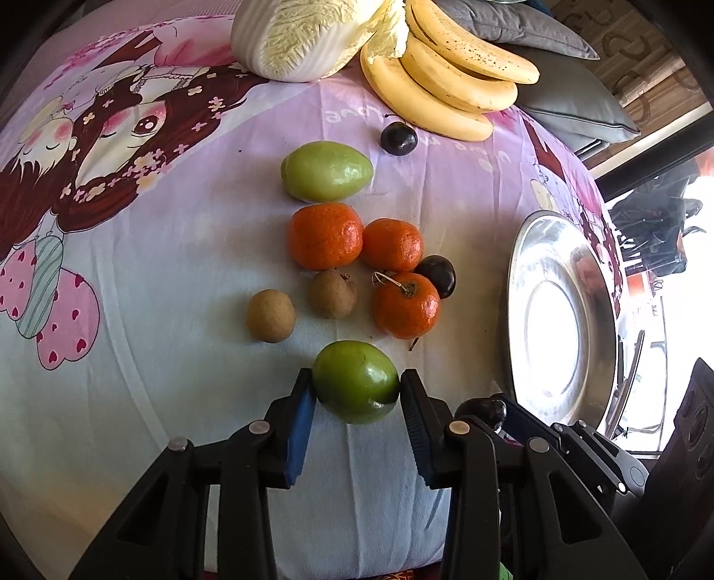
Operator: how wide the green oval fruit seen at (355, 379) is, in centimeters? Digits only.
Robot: 4
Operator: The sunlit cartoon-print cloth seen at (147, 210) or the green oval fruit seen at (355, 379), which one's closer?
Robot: green oval fruit
